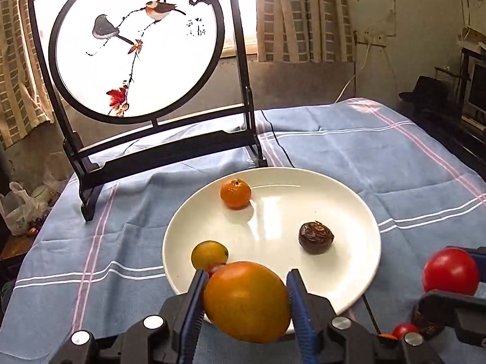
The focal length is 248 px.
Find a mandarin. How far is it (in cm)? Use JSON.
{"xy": [236, 193], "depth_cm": 34.0}
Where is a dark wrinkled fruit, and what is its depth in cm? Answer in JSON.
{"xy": [315, 237], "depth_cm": 26.9}
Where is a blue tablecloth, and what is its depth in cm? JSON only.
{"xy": [331, 144], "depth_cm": 48.6}
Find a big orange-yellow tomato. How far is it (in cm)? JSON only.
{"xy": [245, 300], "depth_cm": 9.1}
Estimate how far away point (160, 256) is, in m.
0.313
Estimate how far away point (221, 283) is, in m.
0.097
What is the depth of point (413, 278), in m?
0.235
